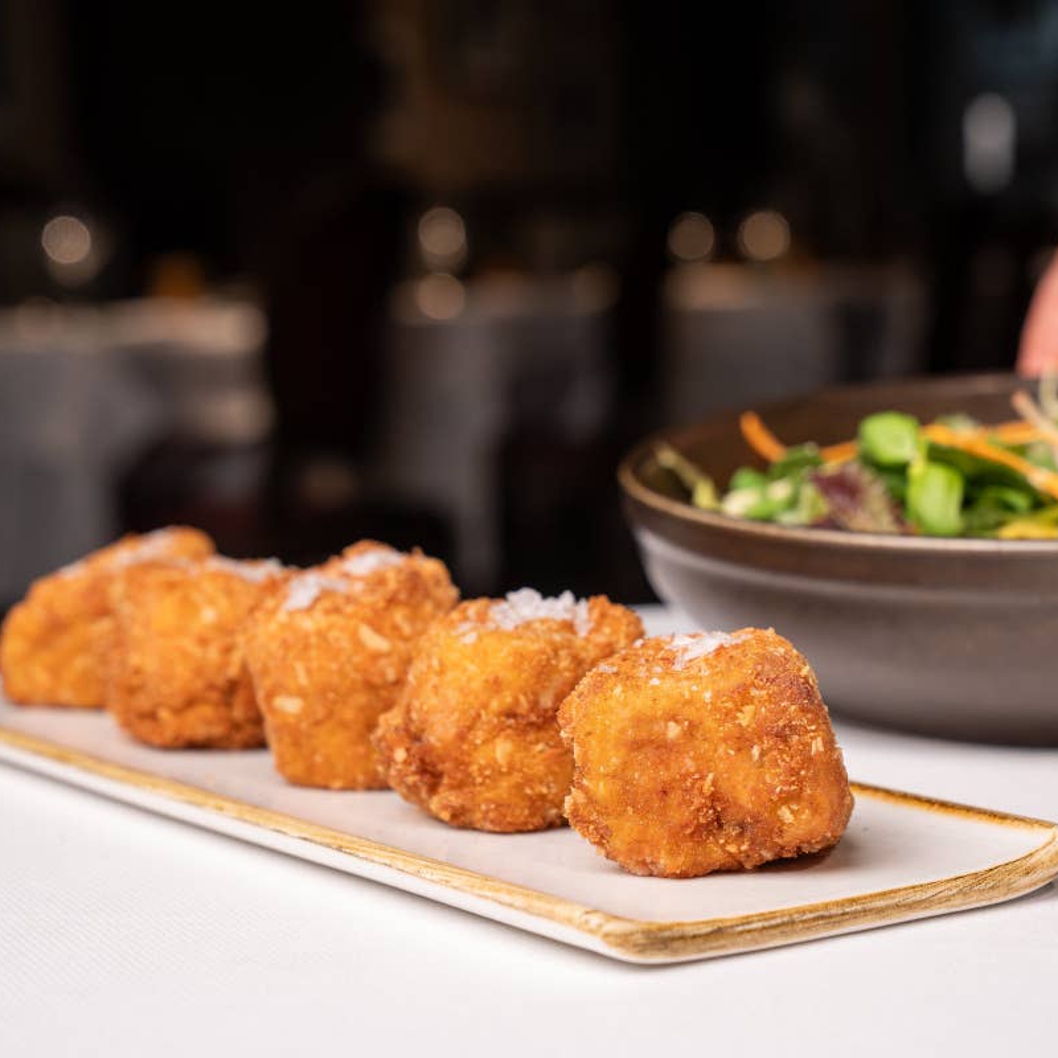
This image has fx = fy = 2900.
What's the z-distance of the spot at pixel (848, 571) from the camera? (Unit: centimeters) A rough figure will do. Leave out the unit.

54

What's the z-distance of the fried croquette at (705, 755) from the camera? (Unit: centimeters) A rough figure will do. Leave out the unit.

47

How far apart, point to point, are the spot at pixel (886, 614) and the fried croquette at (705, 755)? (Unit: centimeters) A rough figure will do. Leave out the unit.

8

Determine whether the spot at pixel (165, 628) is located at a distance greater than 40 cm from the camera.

Yes

